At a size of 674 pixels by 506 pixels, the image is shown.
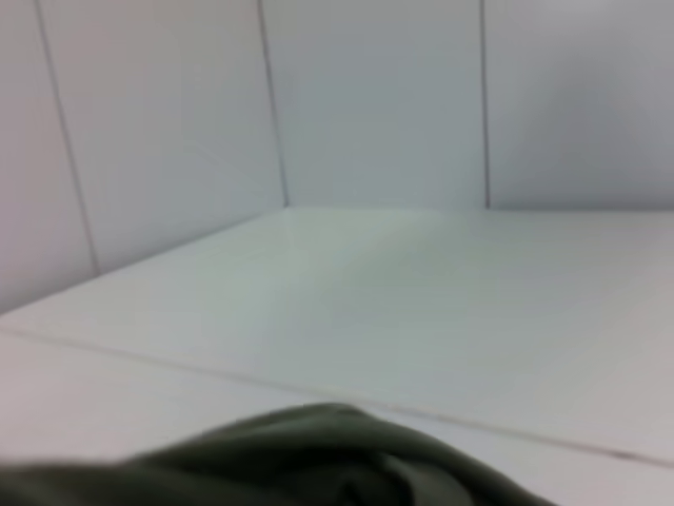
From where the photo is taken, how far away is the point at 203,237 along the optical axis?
1.053 m

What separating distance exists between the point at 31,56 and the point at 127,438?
54.9 cm

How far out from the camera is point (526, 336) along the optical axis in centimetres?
53.4

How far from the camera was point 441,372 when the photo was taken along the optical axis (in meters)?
0.493

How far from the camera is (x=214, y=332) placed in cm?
64.5

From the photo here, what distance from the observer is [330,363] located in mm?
537

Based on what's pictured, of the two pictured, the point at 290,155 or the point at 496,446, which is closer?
the point at 496,446

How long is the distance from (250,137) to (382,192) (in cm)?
24.7

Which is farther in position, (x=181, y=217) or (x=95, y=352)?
(x=181, y=217)

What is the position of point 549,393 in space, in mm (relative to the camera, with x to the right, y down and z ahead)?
(141, 95, 440)

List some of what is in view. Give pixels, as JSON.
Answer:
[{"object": "shirt", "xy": [316, 453]}]

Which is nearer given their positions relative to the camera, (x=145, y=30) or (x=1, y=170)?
(x=1, y=170)

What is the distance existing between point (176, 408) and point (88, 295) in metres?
0.395

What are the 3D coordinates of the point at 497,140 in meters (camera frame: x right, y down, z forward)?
(0.231, -0.171, 0.960)

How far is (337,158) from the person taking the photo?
111.6 centimetres

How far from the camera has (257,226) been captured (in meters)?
1.118

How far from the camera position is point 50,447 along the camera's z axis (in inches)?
18.09

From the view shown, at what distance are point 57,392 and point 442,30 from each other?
2.339 ft
